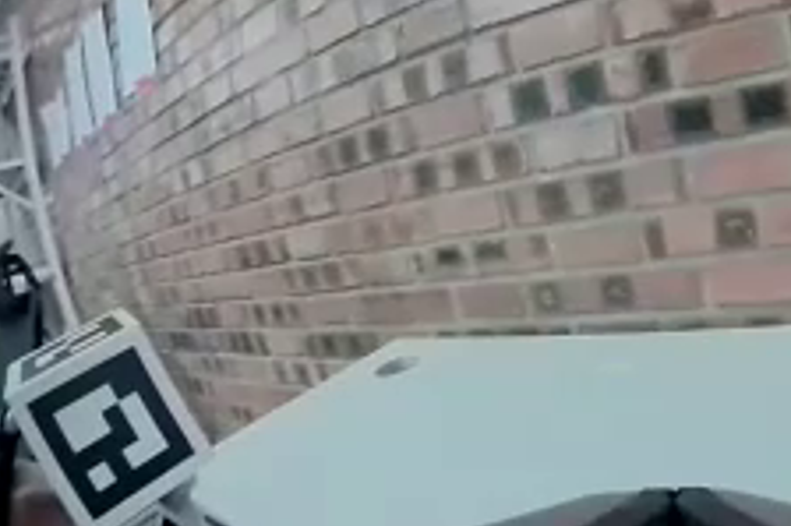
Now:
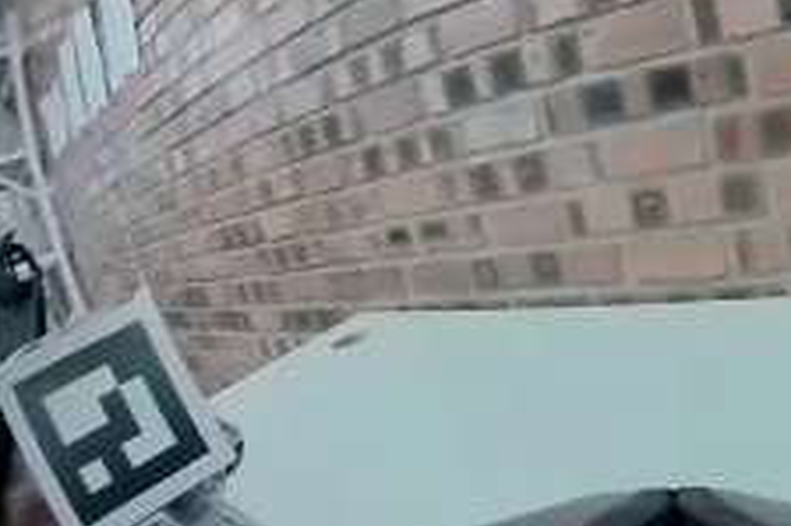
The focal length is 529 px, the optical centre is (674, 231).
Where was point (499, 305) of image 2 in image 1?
[560, 330]
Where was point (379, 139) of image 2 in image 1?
[433, 153]
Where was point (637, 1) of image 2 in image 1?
[733, 17]
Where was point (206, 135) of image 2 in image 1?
[229, 146]
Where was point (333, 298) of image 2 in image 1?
[367, 321]
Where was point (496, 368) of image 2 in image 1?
[583, 397]
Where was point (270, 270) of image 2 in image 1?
[294, 290]
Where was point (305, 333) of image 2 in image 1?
[332, 358]
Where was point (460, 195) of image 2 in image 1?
[524, 214]
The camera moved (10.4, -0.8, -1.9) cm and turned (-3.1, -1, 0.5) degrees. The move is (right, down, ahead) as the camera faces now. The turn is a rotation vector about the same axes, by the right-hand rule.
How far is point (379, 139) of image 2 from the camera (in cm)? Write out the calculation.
Match in image 1: (433, 153)
Lens distortion: too large to triangulate
Depth by eye ≈ 67.8 cm
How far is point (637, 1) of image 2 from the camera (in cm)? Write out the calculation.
Match in image 1: (733, 17)
Lens distortion: too large to triangulate
Depth by eye ≈ 51.6 cm
